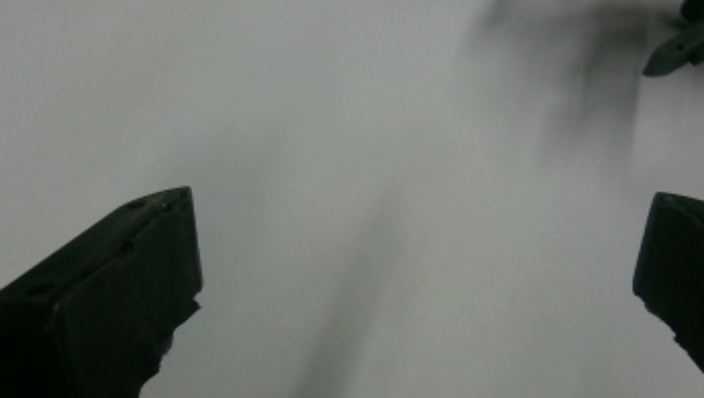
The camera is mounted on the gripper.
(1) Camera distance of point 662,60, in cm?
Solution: It's roughly 20.9cm from the lens.
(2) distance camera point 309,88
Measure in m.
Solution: It's about 0.271m away.
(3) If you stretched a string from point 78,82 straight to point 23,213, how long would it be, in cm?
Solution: About 8.0cm.
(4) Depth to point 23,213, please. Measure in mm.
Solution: Looks like 222mm.
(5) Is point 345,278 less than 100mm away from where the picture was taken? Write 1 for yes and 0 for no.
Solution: 0
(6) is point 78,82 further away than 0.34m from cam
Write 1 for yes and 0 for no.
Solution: 0
